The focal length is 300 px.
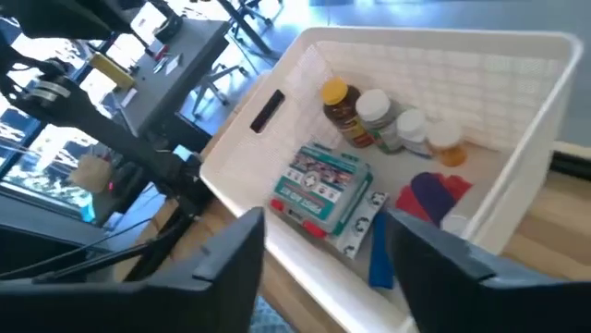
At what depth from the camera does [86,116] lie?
53.7 centimetres

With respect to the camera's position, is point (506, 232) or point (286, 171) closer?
point (506, 232)

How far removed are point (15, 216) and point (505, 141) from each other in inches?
123.96

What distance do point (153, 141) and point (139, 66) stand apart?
0.524 metres

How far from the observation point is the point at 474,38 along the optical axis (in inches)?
11.67

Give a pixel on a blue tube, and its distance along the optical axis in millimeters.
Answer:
[379,264], 426 millimeters

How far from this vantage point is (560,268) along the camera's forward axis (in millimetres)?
342

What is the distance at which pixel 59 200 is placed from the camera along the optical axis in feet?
10.331

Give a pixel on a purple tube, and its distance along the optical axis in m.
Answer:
[427, 193], 0.411 m

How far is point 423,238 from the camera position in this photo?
0.262 feet

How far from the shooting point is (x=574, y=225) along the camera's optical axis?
352 millimetres

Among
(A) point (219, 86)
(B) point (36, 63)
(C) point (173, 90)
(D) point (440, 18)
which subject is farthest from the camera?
(A) point (219, 86)

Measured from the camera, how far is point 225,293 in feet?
0.216

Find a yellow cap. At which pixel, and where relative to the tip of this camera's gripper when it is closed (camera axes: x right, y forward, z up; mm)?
(334,91), offset (46, 391, 144)

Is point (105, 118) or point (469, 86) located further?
point (105, 118)

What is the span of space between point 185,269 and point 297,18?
3.340m

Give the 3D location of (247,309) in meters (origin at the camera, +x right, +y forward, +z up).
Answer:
(-0.015, 0.084, -0.040)

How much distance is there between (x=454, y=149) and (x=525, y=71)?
152 millimetres

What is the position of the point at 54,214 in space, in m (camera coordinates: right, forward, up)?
(-2.275, 2.747, -0.438)

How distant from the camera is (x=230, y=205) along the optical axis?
1.297ft
